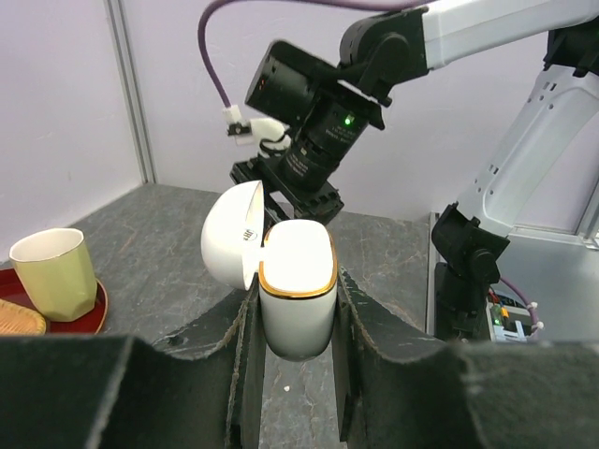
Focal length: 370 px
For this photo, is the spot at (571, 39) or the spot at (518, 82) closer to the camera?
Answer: the spot at (571, 39)
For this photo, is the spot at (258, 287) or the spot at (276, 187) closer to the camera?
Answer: the spot at (258, 287)
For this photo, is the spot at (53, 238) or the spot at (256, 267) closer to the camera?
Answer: the spot at (256, 267)
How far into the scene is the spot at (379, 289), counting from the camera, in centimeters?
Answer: about 58.1 cm
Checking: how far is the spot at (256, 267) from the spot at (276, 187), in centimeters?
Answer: about 28.9 cm
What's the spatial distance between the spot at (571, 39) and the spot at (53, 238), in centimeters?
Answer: about 66.0 cm
